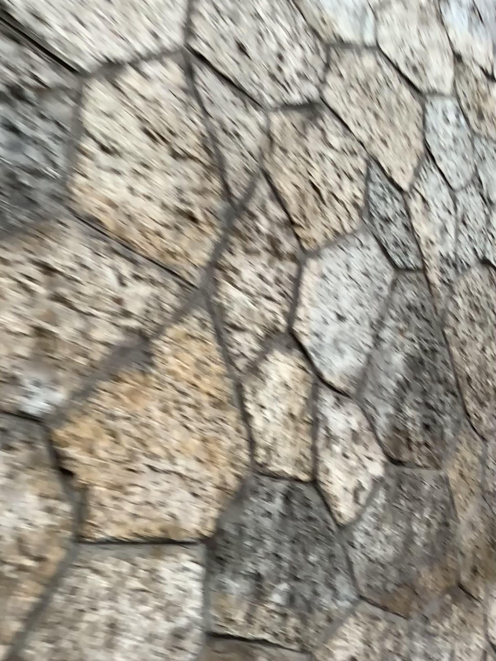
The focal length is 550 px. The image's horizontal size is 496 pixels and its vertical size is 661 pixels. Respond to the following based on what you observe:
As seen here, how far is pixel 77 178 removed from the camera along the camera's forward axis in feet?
3.40

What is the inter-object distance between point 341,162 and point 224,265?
527 mm

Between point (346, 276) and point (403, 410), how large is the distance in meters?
0.46

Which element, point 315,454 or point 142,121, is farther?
point 315,454

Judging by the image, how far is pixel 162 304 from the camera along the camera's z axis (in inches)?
44.6

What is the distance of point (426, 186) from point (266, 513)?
1.17 m

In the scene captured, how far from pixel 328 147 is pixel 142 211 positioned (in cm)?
63

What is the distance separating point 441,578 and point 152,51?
5.51 feet

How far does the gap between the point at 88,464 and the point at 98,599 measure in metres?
0.25

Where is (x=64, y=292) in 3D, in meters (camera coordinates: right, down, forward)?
(-0.33, -0.06, 1.00)

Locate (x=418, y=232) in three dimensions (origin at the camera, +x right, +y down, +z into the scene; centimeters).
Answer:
(54, -29, 175)

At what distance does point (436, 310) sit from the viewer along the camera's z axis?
1.80 metres

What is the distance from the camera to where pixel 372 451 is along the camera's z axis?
154cm

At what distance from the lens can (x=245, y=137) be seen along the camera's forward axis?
1311mm

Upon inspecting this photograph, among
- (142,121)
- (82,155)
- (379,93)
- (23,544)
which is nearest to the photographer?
(23,544)

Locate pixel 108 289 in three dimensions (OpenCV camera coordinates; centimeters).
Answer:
(-27, -7, 106)

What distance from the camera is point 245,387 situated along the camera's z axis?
4.16 feet

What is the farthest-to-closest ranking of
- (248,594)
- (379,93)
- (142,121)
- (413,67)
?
(413,67), (379,93), (248,594), (142,121)

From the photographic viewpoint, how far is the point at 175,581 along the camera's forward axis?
3.66 ft

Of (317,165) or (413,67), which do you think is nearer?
(317,165)

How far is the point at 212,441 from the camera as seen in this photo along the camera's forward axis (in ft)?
3.93

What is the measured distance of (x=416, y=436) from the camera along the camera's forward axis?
1685mm

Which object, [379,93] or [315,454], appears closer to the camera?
[315,454]
